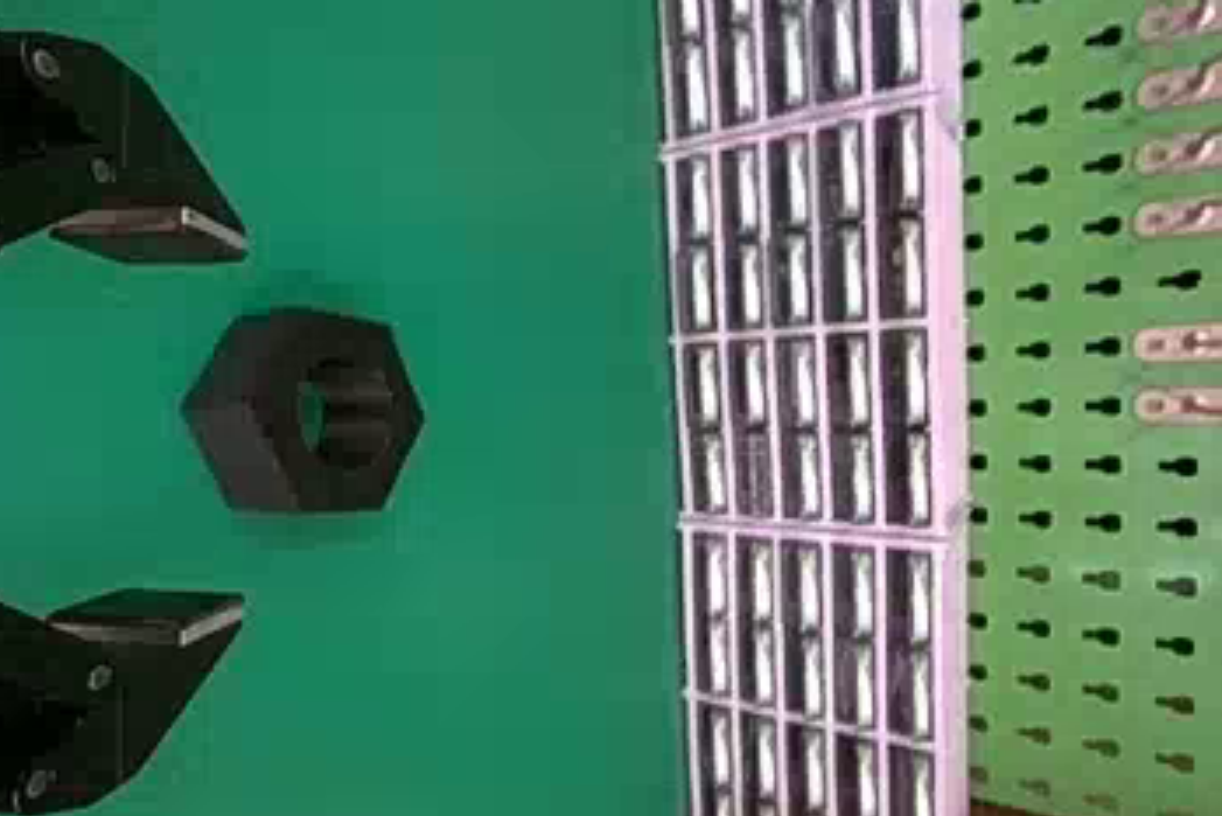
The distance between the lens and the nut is 11.6 in.
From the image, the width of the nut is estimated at 4.0 in.
